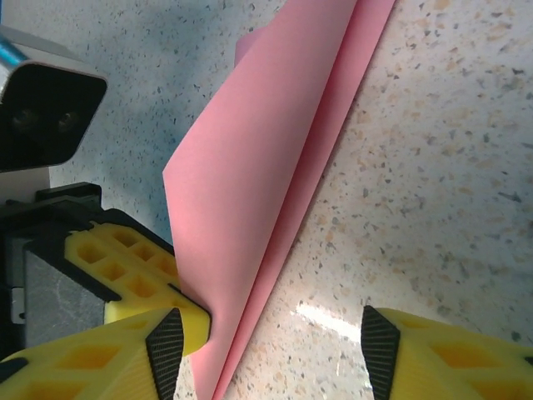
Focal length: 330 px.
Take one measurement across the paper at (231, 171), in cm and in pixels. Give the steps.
Actual size ≈ 5.4 cm
Edges: (177, 148), (308, 205)
Apparent size = √((308 - 177)² + (205 - 148)²) = 143 px
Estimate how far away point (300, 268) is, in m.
0.13
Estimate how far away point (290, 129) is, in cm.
11.1
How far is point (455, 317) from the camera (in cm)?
9.7
